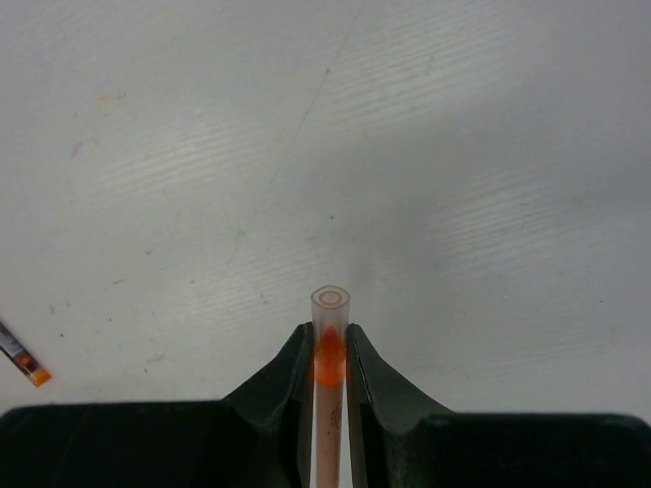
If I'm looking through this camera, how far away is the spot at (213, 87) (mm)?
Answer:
About 204 millimetres
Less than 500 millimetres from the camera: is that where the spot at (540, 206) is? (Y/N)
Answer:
Y
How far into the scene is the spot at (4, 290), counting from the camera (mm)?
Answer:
About 276 millimetres
